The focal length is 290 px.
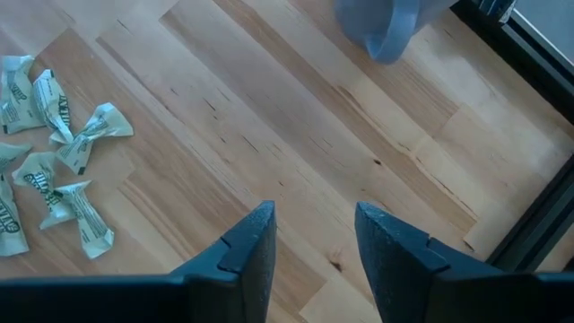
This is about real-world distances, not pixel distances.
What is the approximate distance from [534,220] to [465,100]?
0.383 feet

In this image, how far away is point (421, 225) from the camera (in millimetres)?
240

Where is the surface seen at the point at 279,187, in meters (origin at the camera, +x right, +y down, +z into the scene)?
(-0.008, 0.020, 0.233)

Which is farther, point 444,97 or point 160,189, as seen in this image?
point 444,97

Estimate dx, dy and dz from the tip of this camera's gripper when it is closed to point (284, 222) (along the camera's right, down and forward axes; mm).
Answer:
(-14, 30, 123)

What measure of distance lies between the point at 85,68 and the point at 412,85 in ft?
0.872

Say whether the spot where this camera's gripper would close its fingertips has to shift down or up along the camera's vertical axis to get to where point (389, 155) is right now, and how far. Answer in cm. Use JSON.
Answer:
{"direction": "up", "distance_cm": 2.4}

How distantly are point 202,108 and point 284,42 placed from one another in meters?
0.087

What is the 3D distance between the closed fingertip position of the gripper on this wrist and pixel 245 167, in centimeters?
13.2

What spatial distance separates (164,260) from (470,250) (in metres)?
0.248

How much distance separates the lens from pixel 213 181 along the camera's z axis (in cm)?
22.9

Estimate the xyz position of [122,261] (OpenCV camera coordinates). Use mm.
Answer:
(-127, 76, 220)

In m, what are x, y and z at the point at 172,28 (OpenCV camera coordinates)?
(-0.095, -0.109, 0.235)

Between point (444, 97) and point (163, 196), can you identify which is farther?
point (444, 97)

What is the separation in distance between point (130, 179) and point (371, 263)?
0.662 feet

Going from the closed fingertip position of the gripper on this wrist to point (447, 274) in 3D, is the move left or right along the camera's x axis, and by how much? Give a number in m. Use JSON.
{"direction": "right", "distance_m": 0.021}

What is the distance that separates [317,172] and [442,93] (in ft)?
0.419

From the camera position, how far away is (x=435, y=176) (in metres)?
0.243

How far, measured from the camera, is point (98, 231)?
8.60 inches

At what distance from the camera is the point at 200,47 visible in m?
0.235

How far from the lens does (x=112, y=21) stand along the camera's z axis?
232mm

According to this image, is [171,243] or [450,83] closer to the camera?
[171,243]

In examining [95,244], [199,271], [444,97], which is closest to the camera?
[199,271]

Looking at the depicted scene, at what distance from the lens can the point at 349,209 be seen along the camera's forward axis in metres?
0.236

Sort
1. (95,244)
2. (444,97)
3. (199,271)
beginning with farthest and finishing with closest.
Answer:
(444,97) → (95,244) → (199,271)

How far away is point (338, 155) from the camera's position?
9.37 inches

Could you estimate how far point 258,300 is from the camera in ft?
0.251
